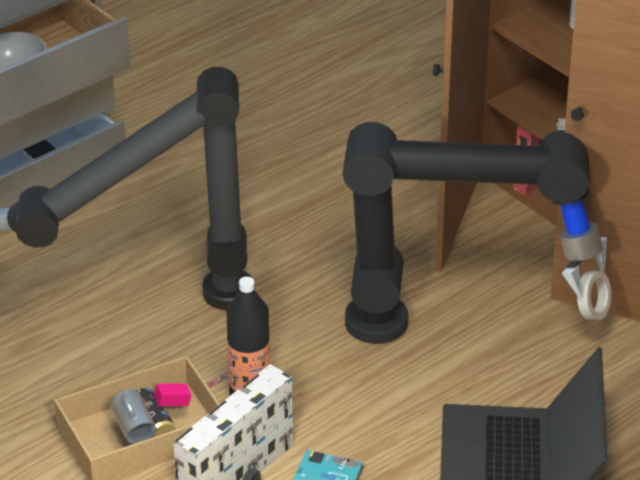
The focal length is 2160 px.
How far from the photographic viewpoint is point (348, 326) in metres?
4.715

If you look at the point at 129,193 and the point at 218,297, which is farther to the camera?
the point at 129,193

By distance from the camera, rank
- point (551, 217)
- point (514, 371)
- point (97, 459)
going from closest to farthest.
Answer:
point (97, 459), point (514, 371), point (551, 217)

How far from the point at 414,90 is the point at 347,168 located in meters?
1.071

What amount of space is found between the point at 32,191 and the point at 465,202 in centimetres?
109.2

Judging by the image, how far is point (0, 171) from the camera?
5.153 metres

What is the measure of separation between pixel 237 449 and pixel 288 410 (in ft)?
0.515

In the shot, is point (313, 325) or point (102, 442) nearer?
point (102, 442)

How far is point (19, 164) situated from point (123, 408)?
1.001 meters

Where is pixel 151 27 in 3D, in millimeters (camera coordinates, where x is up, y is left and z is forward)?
(559, 443, 5673)

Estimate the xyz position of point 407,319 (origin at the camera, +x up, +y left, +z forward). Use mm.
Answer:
(-174, -191, 4718)

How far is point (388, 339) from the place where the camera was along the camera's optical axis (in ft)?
15.399

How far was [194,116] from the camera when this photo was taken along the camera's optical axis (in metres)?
4.456

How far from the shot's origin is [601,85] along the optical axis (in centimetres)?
441.9

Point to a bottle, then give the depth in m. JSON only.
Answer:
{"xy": [247, 335], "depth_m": 4.416}

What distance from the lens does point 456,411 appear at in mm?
4518

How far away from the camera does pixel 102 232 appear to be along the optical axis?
16.419ft

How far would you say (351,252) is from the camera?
194.73 inches
